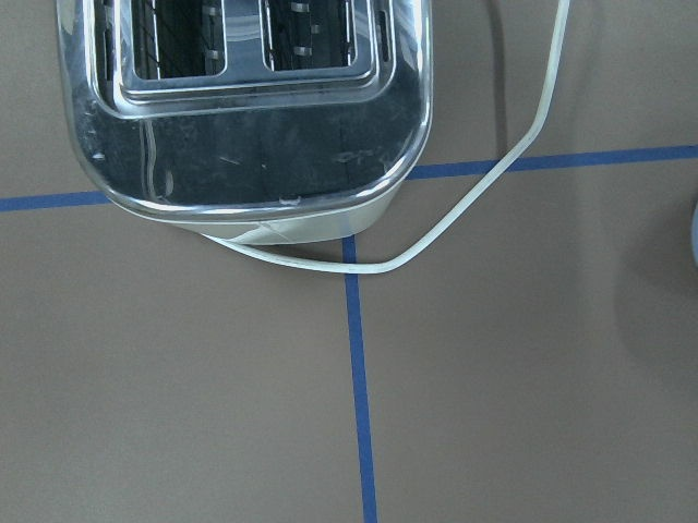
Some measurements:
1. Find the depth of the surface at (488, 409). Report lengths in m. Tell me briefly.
The z-distance from the camera to the surface at (488, 409) is 0.385 m.
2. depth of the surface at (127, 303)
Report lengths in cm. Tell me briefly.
Looking through the camera, the surface at (127, 303) is about 38.6 cm away.
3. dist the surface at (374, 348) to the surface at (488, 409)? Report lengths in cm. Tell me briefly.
Between the surface at (374, 348) and the surface at (488, 409), the distance is 9.8 cm.
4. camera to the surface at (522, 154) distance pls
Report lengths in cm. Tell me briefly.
In camera coordinates, the surface at (522, 154) has a depth of 39.0 cm.
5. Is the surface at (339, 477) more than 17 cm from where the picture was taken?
yes
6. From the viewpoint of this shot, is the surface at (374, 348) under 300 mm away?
no
